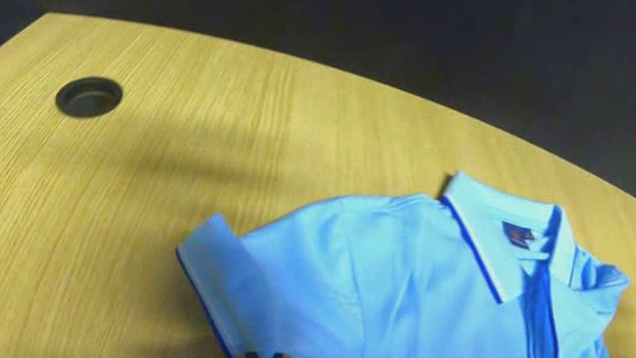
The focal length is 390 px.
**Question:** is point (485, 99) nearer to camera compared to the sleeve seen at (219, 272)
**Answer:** Nope

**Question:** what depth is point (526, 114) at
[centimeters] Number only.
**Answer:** 40.0

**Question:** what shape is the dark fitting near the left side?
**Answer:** it's round, like a circular hole with a black rim.

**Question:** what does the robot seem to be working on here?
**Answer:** it looks like it's handling or folding a piece of clothing.

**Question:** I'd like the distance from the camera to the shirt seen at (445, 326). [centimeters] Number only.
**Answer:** 22.4

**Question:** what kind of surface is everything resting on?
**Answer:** a light wood-grain table

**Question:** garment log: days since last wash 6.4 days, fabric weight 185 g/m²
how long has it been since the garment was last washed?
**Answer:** 6.4 days

